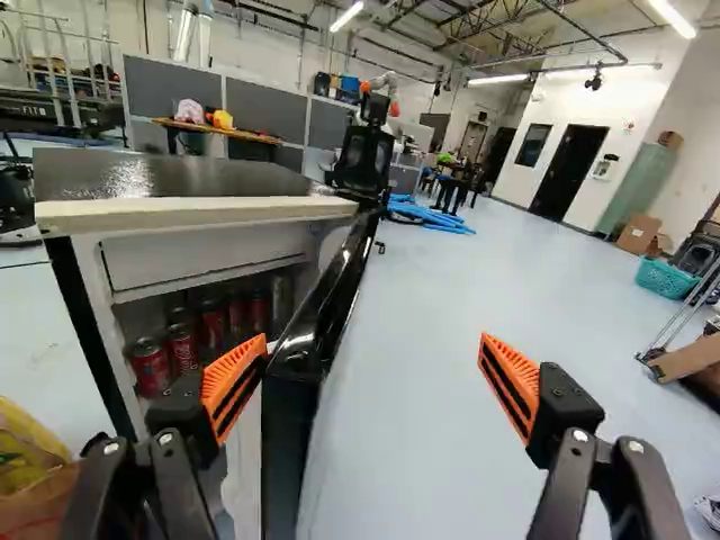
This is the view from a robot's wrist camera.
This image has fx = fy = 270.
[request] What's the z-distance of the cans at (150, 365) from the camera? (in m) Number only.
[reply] 0.482
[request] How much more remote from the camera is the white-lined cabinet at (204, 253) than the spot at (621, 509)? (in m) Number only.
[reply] 0.342
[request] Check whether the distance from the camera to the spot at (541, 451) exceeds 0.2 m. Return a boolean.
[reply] False
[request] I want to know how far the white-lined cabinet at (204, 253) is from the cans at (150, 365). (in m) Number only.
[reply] 0.240
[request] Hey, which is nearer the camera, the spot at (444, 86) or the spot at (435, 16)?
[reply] spot at (435, 16)
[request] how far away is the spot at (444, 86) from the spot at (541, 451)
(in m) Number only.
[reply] 9.638
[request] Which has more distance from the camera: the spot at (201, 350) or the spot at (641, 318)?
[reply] spot at (641, 318)
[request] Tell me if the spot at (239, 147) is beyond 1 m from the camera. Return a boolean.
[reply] True
